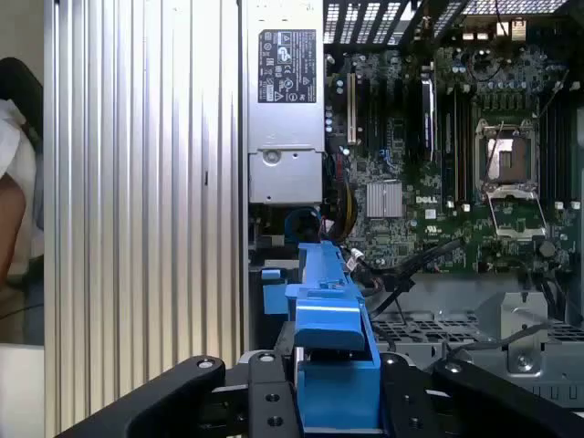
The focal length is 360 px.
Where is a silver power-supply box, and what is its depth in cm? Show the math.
Pixel: (283, 29)
Edge pixels: (243, 102), (323, 102)
Apparent span = 323 - 243 = 80 px
Physical span ≈ 6.9 cm
Depth = focal length × physical span / apparent span = 360 × 6.9 / 80 = 31.1 cm
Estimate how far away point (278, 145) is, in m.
0.307
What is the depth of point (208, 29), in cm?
47.5
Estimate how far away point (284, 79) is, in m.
0.306
